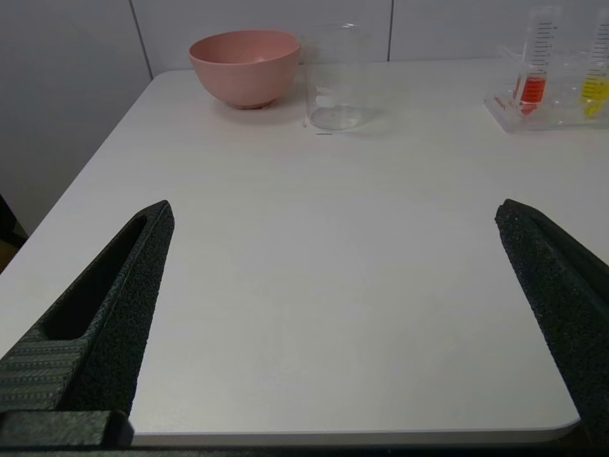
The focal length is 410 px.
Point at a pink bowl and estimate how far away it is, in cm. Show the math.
Pixel: (240, 65)
Endpoints: (195, 69), (297, 69)
Apparent size = 297 - 195 = 102 px
Physical size: about 12.7 cm
Distance = focal length * physical size / apparent size = 410 * 12.7 / 102 = 51.0 cm
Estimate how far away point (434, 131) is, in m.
0.487
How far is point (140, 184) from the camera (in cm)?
43.4
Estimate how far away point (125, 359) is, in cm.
8.4
